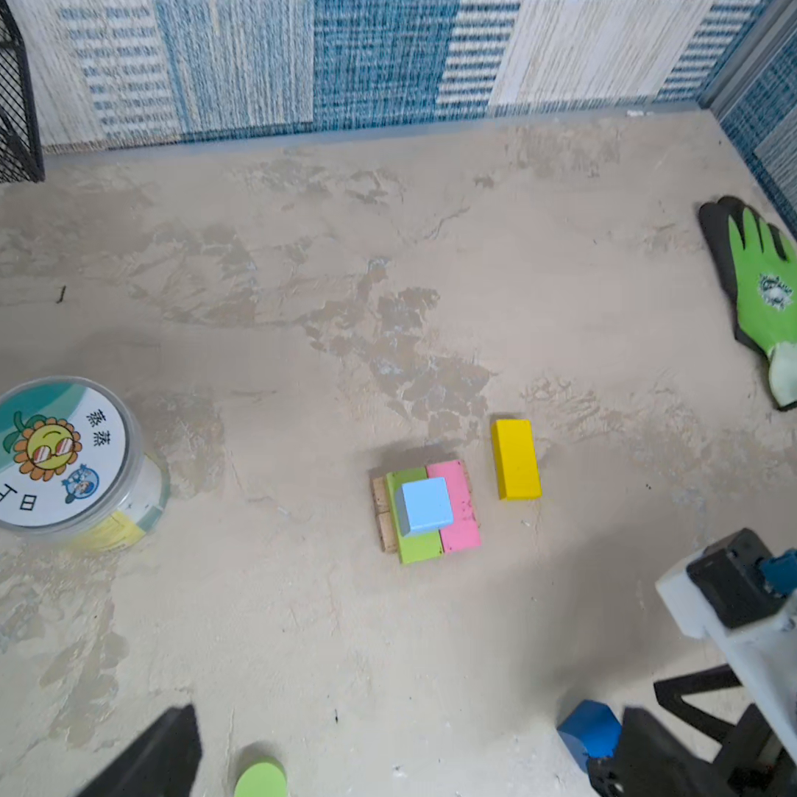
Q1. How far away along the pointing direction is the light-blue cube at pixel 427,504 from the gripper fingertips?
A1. 202 mm ahead.

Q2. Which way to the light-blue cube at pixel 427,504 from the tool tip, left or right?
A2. That's right.

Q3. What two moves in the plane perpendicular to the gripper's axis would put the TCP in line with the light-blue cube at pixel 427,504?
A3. It's 16 mm to the right and 111 mm down in the gripper's frame.

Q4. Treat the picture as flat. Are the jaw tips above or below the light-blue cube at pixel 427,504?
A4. The jaw tips appear below the light-blue cube at pixel 427,504 in the picture.

